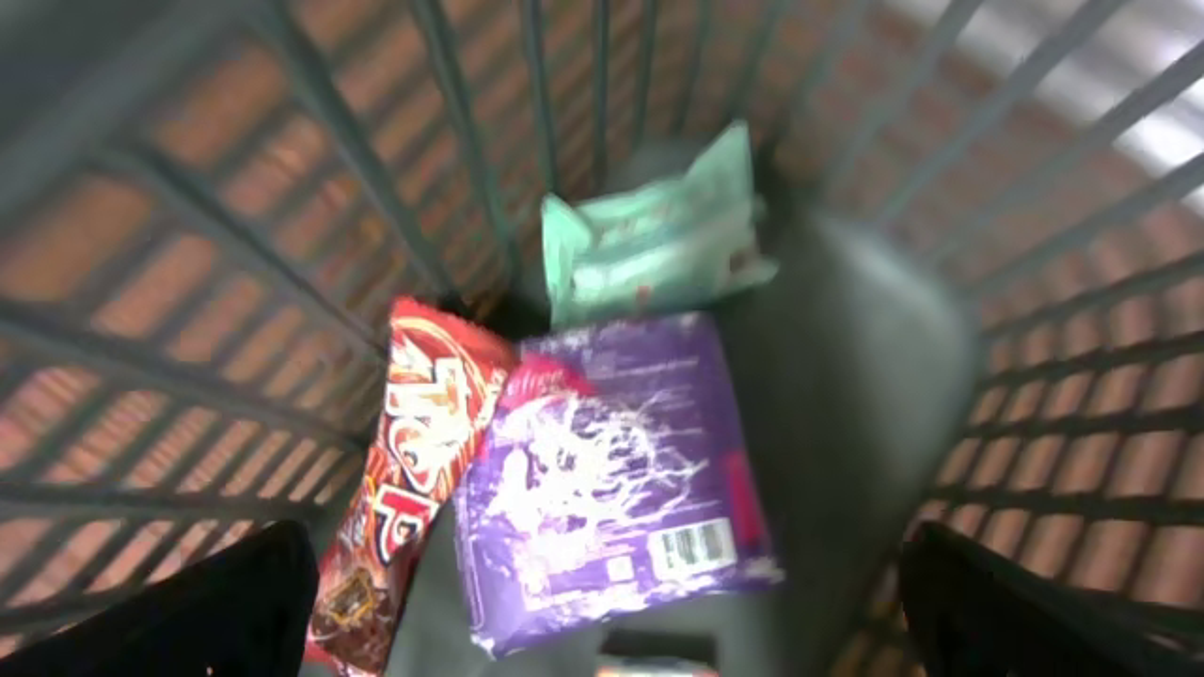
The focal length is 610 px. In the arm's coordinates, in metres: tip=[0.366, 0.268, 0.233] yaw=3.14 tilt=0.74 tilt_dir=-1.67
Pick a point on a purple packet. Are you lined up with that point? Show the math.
Purple packet: pixel (612, 478)
Going straight down, the gripper lands at: (570, 532)
Error right in the picture ≈ 0.016 m
Error up in the picture ≈ 0.021 m
Picture right, in the arm's axes = (cos(yaw), sin(yaw)) = (cos(3.14), sin(3.14)) = (-1.000, 0.002)
Picture up, in the arm's axes = (-sin(yaw), cos(yaw)) = (-0.002, -1.000)
Move = error right × picture right + error up × picture up = 0.016 × (-1.000, 0.002) + 0.021 × (-0.002, -1.000) = (-0.016, -0.021) m
New position = tip + move = (0.366, 0.268) + (-0.016, -0.021) = (0.350, 0.247) m
Distance to move = √((-0.016)² + (-0.021)²) = 0.026 m
Lined up (within 0.02 m)? 0.026 ≥ 0.02, so no
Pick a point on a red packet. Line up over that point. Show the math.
Red packet: pixel (407, 478)
Going straight down, the gripper lands at: (570, 532)
Error right in the picture ≈ -0.069 m
Error up in the picture ≈ 0.021 m
Picture right, in the arm's axes = (cos(yaw), sin(yaw)) = (cos(3.14), sin(3.14)) = (-1.000, 0.002)
Picture up, in the arm's axes = (-sin(yaw), cos(yaw)) = (-0.002, -1.000)
Move = error right × picture right + error up × picture up = -0.069 × (-1.000, 0.002) + 0.021 × (-0.002, -1.000) = (0.069, -0.021) m
New position = tip + move = (0.366, 0.268) + (0.069, -0.021) = (0.435, 0.247) m
Distance to move = √(0.069² + (-0.021)²) = 0.072 m
Lined up before the move (within 0.02 m)? 0.072 ≥ 0.02, so no
